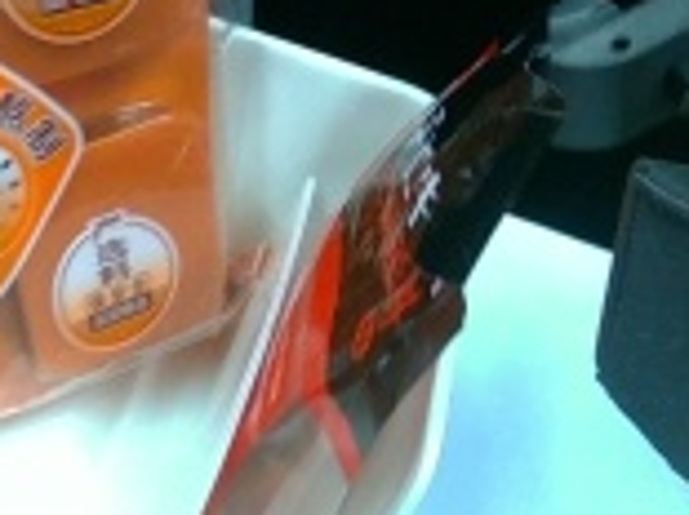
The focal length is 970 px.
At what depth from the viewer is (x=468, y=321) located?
338 mm

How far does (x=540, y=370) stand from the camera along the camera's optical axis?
1.086ft

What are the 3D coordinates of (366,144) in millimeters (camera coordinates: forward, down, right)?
(255, -29, 5)

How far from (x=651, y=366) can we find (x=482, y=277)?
10.12 inches

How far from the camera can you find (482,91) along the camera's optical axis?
175mm

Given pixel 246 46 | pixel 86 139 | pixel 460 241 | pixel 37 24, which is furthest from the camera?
pixel 246 46

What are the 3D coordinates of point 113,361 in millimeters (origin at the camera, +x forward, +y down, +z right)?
(240, 27, -59)

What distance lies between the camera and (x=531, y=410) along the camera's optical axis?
1.038 feet

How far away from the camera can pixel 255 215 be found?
271 mm

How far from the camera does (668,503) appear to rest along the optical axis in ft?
1.008

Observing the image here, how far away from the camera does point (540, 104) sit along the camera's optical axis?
160 millimetres

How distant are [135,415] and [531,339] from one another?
0.471 ft

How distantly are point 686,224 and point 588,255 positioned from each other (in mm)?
298

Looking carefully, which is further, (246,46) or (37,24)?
(246,46)

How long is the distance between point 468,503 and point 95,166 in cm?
14.5

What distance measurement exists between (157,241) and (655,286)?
0.513 feet

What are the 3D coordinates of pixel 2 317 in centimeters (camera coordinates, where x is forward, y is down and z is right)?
(21.1, 1.4, -7.8)

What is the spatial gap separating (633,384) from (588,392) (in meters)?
0.235

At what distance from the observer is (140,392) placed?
26.7 cm

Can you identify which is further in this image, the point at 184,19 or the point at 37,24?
the point at 184,19

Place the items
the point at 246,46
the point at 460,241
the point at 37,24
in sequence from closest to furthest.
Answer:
1. the point at 460,241
2. the point at 37,24
3. the point at 246,46

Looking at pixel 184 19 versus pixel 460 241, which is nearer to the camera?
pixel 460 241

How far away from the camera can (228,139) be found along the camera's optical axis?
259mm
